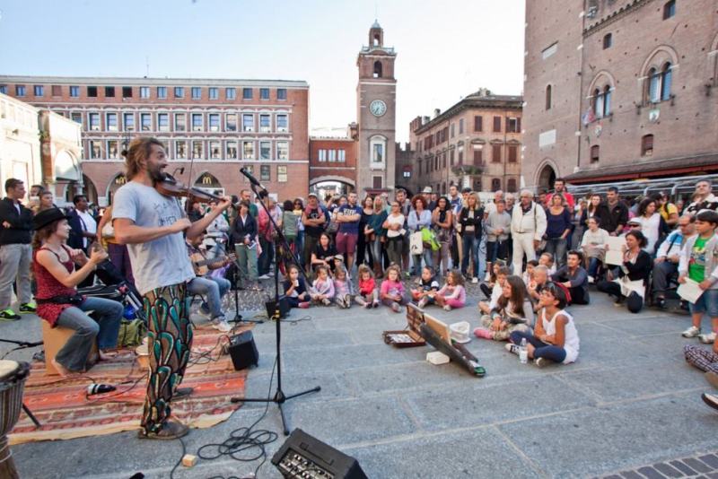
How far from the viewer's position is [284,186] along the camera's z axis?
4728 centimetres

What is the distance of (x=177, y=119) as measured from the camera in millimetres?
46375

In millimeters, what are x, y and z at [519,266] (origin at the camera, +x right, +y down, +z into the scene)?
(3274, 559, 8492)

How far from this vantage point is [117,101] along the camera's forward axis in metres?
45.7

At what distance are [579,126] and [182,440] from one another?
27.7 m

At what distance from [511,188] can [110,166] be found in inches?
1710

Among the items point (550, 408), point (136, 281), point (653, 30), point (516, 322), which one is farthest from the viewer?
point (653, 30)

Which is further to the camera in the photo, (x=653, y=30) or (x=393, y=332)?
(x=653, y=30)

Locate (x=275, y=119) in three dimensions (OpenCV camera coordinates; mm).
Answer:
(-9547, -13631, 47281)

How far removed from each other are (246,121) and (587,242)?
1763 inches

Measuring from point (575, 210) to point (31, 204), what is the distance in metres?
11.9

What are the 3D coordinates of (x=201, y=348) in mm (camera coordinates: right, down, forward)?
(-1905, 1319, 5027)

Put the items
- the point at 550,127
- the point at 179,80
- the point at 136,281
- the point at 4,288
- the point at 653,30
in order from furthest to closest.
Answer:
1. the point at 179,80
2. the point at 550,127
3. the point at 653,30
4. the point at 4,288
5. the point at 136,281

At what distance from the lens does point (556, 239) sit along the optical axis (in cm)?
840

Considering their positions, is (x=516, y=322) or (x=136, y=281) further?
(x=516, y=322)

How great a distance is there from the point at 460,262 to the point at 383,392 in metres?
5.92

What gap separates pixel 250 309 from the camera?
22.5ft

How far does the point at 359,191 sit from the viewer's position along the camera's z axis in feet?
158

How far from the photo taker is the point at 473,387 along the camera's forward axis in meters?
3.88

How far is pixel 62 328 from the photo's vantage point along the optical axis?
13.9ft

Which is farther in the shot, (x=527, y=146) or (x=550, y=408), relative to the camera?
(x=527, y=146)

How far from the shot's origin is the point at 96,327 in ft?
13.7

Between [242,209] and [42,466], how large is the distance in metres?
6.35
